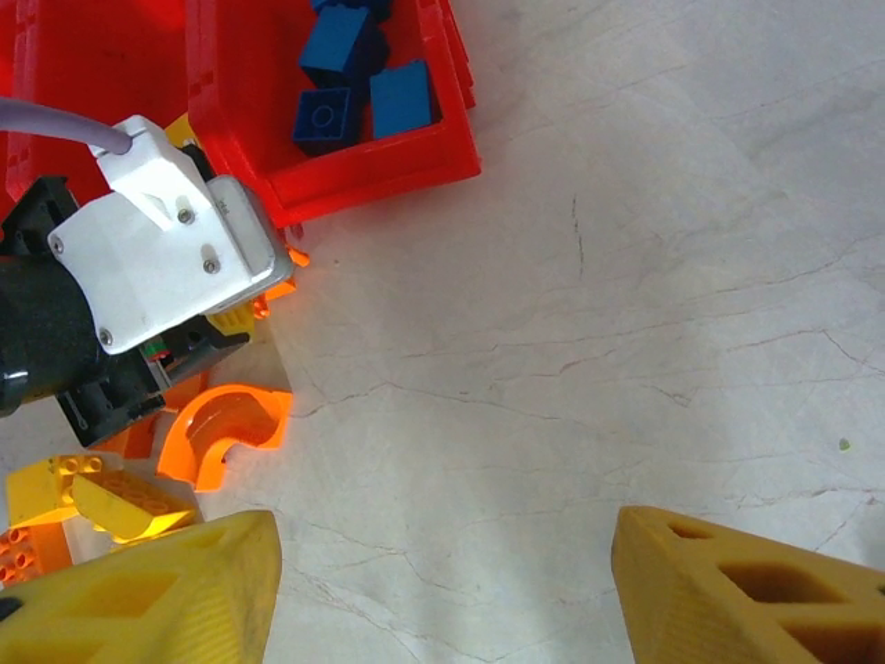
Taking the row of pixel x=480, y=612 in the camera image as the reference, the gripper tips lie above it.
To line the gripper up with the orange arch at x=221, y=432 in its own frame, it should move 122 mm to the left and 110 mm down.
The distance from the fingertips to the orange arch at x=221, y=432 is 242 mm.
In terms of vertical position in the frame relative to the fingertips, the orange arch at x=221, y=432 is further up.
